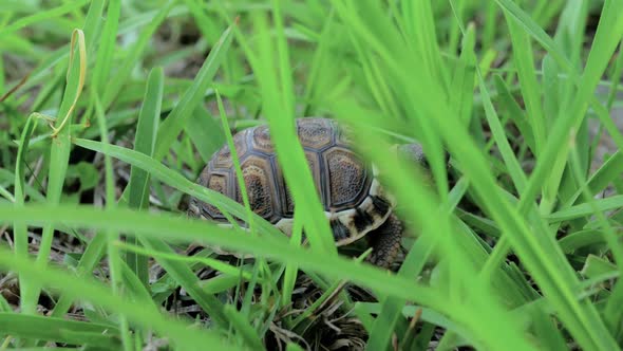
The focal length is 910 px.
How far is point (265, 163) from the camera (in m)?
0.450
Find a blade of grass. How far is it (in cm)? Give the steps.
Position in the image: (60, 148)
Endpoints: (33, 302), (79, 32)
Span in the image = √((79 - 33)² + (302 - 32)²) = 274 px
Real span ≈ 11.8 cm
Depth = focal length × real span / span in the image = 910 × 11.8 / 274 = 39.2 cm
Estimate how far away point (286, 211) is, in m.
0.449
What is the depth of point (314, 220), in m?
0.345
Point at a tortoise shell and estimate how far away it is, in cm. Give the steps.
Position in the image: (326, 168)
Endpoints: (204, 168), (392, 200)
Span in the image = √((392 - 204)² + (200 - 168)²) = 191 px
Real span ≈ 9.5 cm
Depth = focal length × real span / span in the image = 910 × 9.5 / 191 = 45.3 cm
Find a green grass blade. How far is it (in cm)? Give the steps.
Position in the image: (145, 148)
Endpoints: (138, 277), (153, 70)
Span in the image = √((153 - 138)² + (277 - 70)²) = 208 px
Real span ≈ 9.2 cm
Depth = focal length × real span / span in the image = 910 × 9.2 / 208 = 40.2 cm
